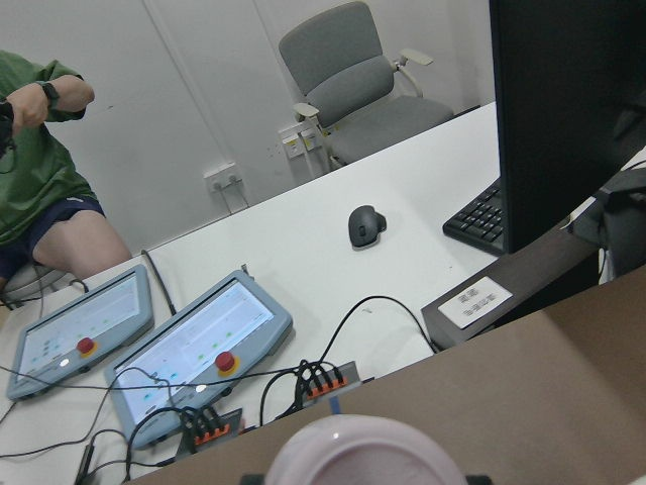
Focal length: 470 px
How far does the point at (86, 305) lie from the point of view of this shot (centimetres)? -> Estimated at 100.7 centimetres.
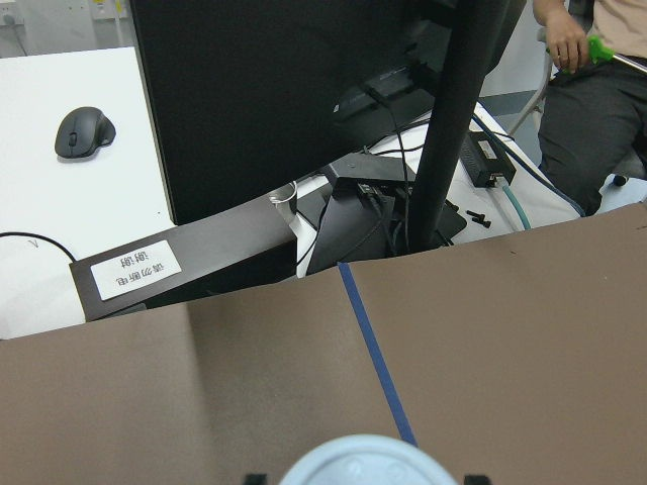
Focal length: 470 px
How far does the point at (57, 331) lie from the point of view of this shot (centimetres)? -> Estimated at 39.1 centimetres.
